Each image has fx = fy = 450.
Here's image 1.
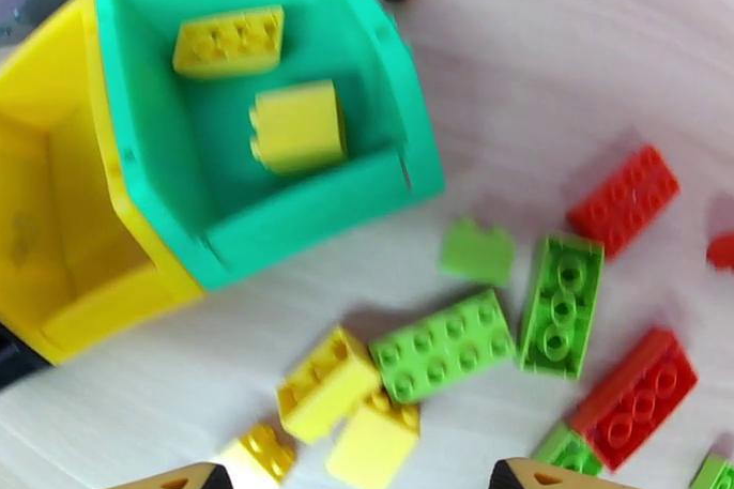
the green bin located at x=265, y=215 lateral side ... Left.
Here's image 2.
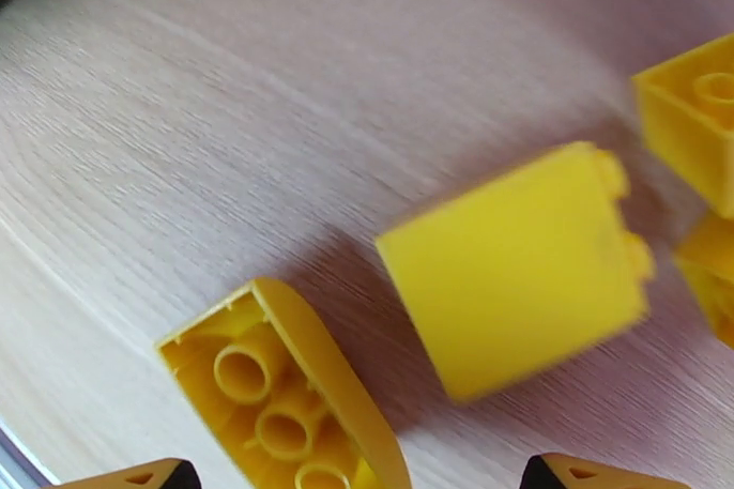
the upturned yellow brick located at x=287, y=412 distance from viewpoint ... 9 centimeters.
